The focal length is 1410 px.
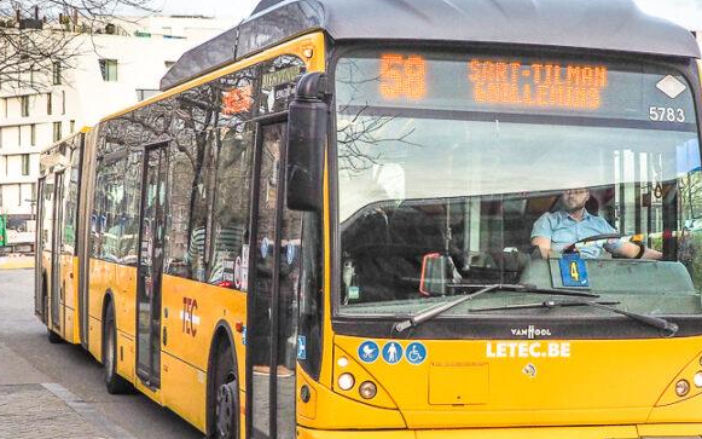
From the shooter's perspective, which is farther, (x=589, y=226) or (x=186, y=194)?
(x=186, y=194)

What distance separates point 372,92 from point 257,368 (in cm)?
194

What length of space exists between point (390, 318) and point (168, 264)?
4343 millimetres

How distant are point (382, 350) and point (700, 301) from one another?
6.33ft

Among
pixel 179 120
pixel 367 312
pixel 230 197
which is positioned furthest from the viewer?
pixel 179 120

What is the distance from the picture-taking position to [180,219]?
37.1 ft

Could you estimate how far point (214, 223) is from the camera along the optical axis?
33.0 ft

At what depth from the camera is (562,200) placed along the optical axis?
25.8 feet

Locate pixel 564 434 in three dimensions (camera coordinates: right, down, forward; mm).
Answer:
(1193, 1200, 7857)

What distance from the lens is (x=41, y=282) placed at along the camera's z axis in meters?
23.0

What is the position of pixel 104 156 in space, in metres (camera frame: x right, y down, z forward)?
(-2.76, -0.70, 15.91)

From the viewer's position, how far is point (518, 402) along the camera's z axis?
7.81 m

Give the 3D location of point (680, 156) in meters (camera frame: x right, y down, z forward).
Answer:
(1.93, -0.37, 8.17)

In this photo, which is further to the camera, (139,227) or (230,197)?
(139,227)

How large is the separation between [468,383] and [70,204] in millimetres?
11721

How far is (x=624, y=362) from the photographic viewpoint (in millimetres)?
7952

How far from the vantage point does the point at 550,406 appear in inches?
310

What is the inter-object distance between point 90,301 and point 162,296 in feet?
16.5

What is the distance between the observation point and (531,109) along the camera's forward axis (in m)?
7.98

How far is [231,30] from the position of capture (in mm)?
10646

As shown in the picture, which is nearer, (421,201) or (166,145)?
(421,201)

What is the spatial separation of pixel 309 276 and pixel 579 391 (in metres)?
1.65

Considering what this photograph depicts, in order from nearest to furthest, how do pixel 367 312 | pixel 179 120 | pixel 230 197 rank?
pixel 367 312
pixel 230 197
pixel 179 120
